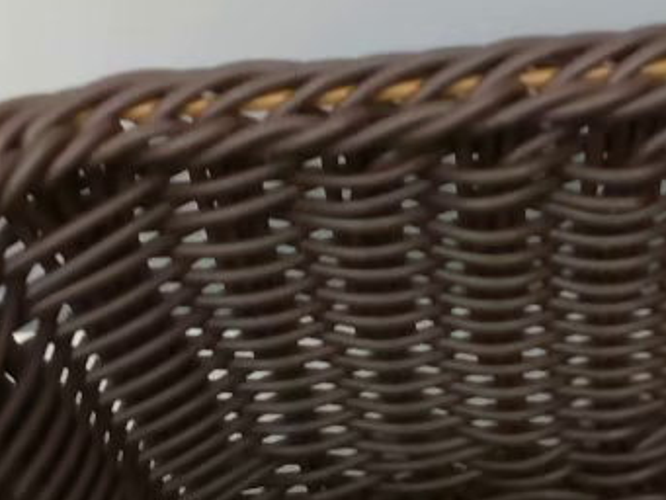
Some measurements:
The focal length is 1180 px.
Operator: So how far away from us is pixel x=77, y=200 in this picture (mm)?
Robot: approx. 197 mm
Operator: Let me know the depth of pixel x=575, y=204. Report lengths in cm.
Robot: approx. 20.0 cm
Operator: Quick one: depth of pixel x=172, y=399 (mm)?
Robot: approx. 222 mm
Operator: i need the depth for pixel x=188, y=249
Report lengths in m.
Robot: approx. 0.204 m
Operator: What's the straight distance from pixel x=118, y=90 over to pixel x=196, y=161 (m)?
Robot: approx. 0.016 m
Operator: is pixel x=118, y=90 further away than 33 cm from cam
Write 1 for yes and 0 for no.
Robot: 0
